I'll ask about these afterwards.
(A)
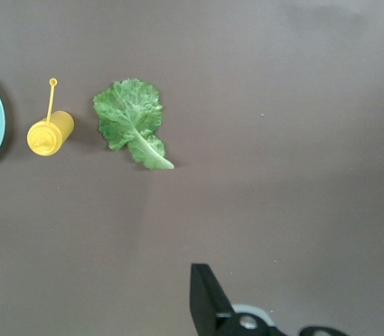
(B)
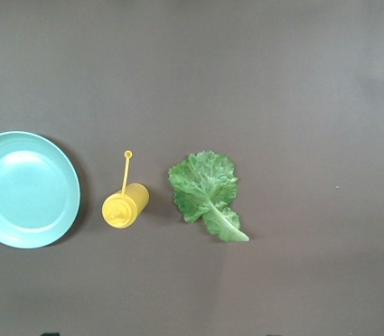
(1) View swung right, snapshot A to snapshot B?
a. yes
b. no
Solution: b
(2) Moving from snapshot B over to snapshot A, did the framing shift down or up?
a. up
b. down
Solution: b
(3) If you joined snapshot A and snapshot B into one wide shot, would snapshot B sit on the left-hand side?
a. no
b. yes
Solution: b
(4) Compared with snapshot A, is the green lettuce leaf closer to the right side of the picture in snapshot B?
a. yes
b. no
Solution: a
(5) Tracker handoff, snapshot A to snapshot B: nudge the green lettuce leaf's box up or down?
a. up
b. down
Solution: b
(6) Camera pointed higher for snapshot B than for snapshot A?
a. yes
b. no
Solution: a
